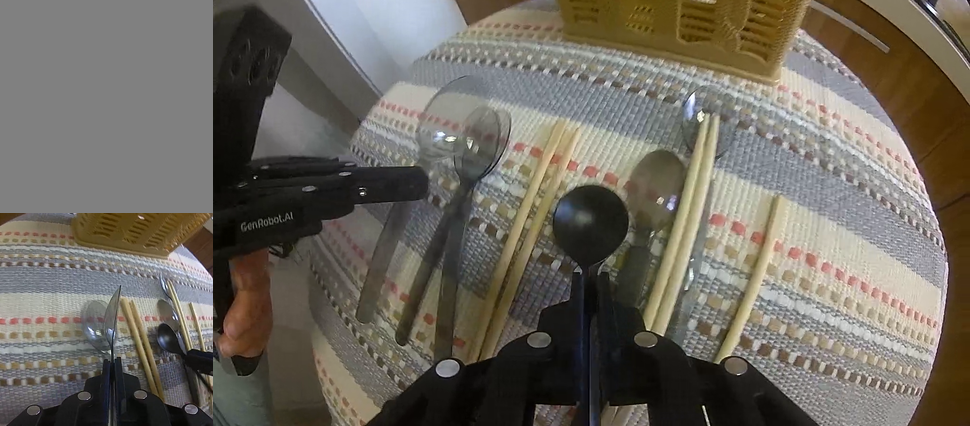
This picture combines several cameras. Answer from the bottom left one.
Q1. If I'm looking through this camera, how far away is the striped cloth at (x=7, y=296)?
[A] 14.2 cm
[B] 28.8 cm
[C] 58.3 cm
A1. [A] 14.2 cm

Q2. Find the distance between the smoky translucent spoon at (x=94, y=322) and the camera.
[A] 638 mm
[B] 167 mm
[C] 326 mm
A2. [B] 167 mm

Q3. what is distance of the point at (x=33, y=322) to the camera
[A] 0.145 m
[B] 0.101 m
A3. [A] 0.145 m

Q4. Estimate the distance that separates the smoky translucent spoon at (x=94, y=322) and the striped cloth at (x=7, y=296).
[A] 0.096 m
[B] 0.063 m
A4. [A] 0.096 m

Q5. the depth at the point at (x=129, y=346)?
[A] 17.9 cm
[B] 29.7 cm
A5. [A] 17.9 cm

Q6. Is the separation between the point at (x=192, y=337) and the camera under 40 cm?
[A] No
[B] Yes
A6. [B] Yes

